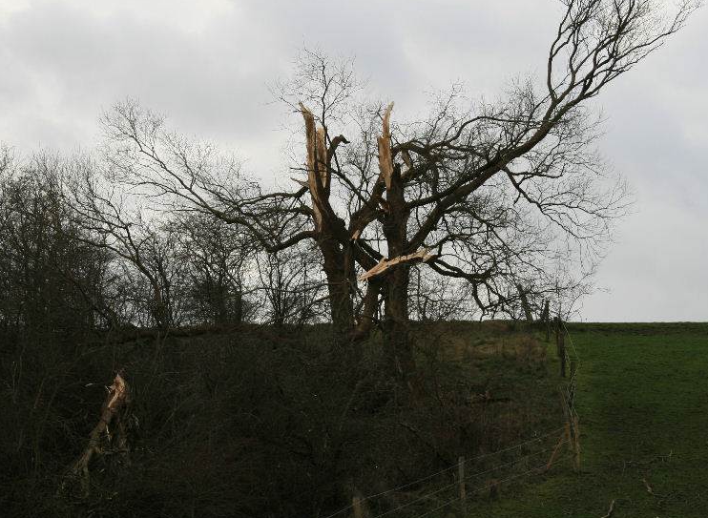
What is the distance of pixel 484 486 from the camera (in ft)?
54.9

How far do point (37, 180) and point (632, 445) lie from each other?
19950 mm

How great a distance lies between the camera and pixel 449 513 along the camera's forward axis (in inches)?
611

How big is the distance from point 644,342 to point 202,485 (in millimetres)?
19126

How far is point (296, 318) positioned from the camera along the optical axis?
738 inches

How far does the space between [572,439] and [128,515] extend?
9620mm

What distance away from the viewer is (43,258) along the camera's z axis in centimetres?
2105

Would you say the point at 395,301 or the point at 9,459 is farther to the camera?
the point at 395,301

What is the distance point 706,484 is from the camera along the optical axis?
16.4 metres

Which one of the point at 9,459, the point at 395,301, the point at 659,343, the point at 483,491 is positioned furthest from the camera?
the point at 659,343

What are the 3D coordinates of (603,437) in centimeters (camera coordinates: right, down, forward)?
(586, 420, 1967)

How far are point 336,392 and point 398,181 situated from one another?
6.35m

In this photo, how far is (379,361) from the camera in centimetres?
1884

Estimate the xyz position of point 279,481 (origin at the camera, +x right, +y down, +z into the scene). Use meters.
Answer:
(-1.49, 4.39, 16.14)

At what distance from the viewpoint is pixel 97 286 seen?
20.9 m

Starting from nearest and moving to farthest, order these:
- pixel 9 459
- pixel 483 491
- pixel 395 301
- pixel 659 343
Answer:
pixel 9 459, pixel 483 491, pixel 395 301, pixel 659 343

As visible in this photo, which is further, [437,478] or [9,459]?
[437,478]

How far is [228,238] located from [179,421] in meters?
6.40

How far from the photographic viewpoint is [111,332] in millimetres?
16885

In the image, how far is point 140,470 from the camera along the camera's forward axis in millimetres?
13389

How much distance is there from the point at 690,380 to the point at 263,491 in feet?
45.6

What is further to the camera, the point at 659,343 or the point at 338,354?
the point at 659,343

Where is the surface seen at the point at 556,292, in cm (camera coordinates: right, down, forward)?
(469, 77, 1921)
